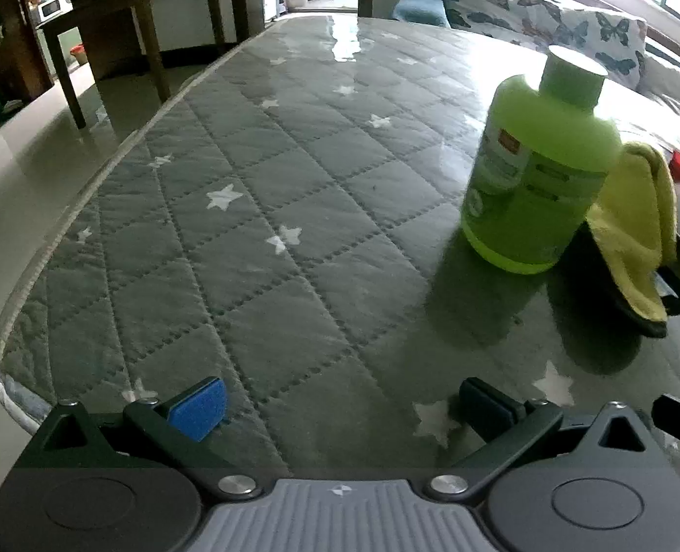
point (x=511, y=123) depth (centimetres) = 12.9
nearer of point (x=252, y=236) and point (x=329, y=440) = point (x=329, y=440)
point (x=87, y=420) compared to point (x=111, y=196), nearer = point (x=87, y=420)
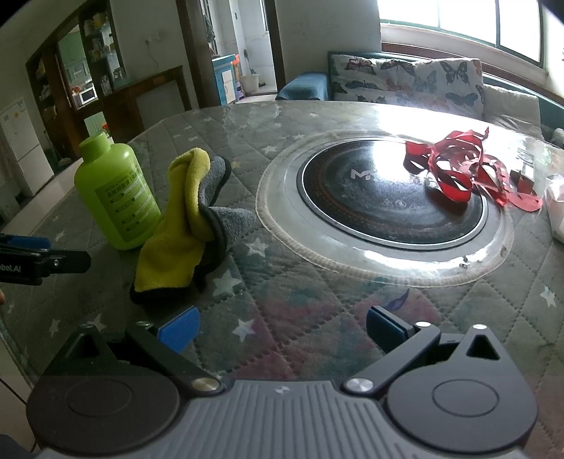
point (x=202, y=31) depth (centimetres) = 172.8
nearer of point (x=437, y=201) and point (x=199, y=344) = point (x=199, y=344)
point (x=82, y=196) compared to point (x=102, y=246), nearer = point (x=82, y=196)
